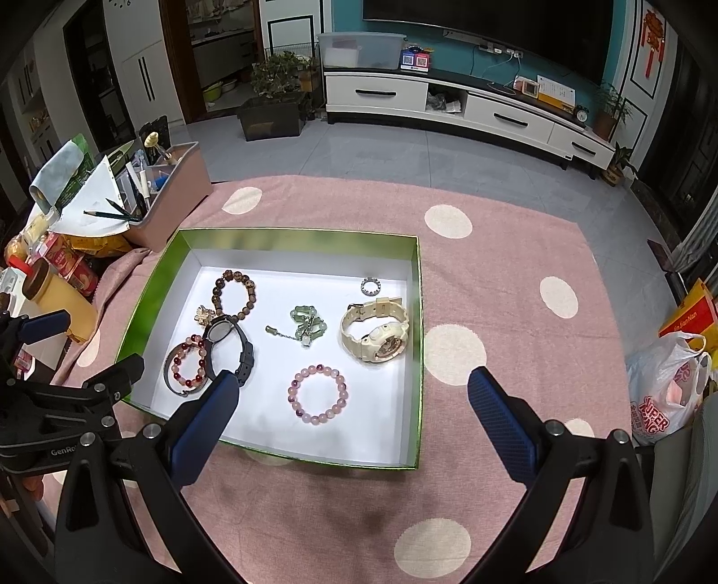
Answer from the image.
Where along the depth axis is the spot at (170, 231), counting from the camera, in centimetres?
36.7 cm
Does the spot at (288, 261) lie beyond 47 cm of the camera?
Nope
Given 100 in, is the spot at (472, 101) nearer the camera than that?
Yep
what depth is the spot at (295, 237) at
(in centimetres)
27.5 cm
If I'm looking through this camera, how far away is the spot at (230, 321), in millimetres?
266 mm
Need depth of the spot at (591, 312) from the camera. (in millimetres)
288 mm
